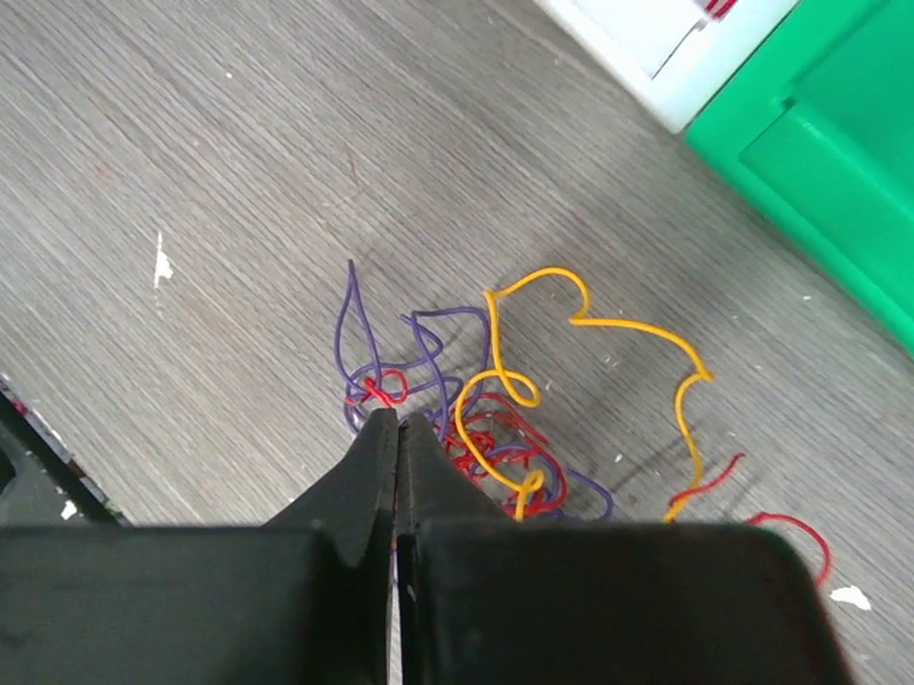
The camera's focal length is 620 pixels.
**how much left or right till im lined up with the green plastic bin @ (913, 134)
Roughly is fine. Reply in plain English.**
The left-right offset of the green plastic bin @ (913, 134) with respect to the end effector is 153 millimetres to the right.

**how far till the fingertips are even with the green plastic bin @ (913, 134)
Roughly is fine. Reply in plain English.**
The green plastic bin @ (913, 134) lies ahead of the gripper tips, along the gripper axis, by 83 millimetres.

